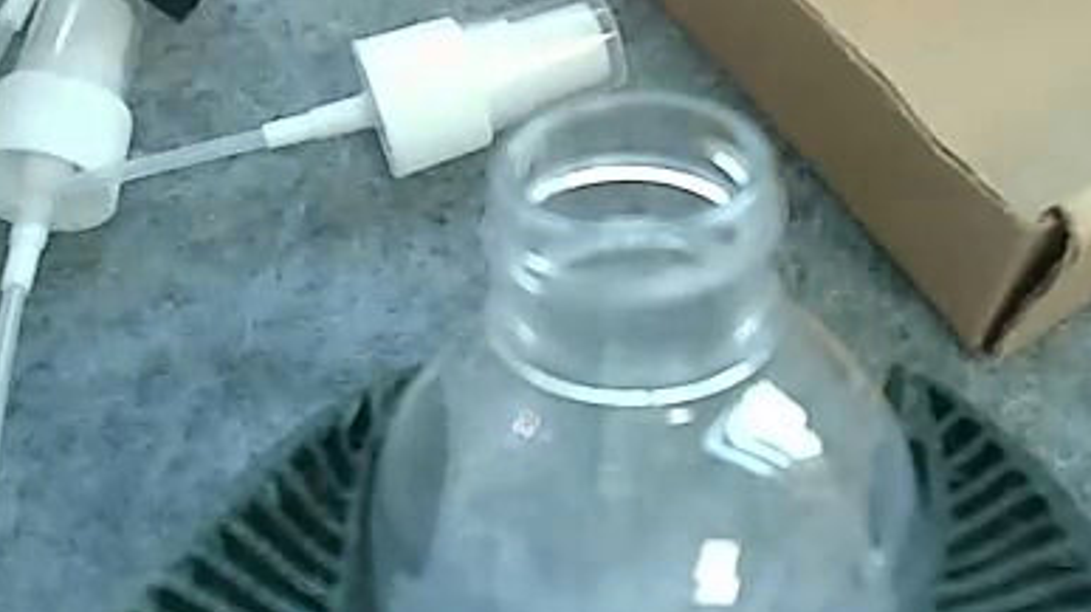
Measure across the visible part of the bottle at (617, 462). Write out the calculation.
Physical span: about 4.5 cm
Edges: (381, 462), (909, 462)
Span in pixels = 909 - 381 = 528 px
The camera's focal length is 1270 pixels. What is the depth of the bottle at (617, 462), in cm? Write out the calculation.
Depth = focal length * physical span / span in pixels = 1270 * 4.5 / 528 = 10.8 cm
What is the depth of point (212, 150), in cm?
21.2
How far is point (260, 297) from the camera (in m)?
0.200
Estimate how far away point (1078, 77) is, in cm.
21.7
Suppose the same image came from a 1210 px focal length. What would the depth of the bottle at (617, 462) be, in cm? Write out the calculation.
Depth = focal length * physical span / span in pixels = 1210 * 4.5 / 528 = 10.3 cm
